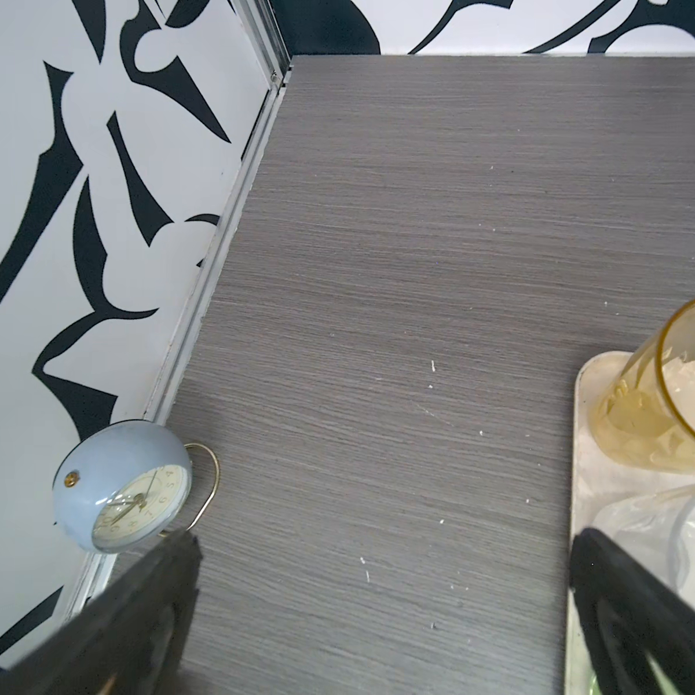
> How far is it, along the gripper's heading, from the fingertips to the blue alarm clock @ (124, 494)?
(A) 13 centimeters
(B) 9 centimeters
A
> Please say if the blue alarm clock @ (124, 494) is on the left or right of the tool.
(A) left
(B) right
A
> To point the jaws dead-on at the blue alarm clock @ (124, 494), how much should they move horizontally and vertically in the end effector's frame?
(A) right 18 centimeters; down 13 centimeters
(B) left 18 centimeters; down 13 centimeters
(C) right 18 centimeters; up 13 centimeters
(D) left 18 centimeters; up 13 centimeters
B
